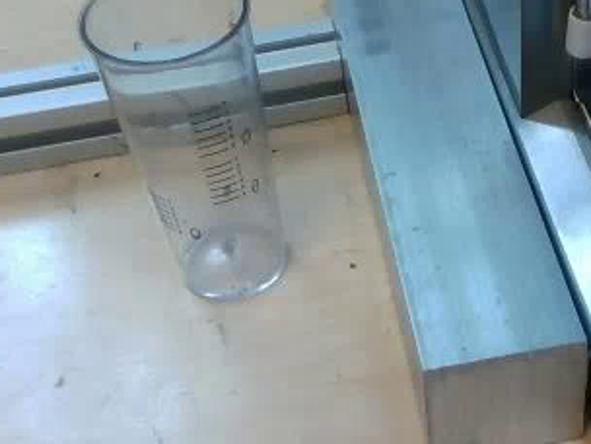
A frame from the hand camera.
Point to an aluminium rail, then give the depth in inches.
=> (24, 117), 19.3 inches
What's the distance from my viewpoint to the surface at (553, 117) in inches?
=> About 16.1 inches.
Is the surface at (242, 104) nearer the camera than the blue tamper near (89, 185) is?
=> There isn't a blue tamper in this view.
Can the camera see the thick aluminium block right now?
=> Yep.
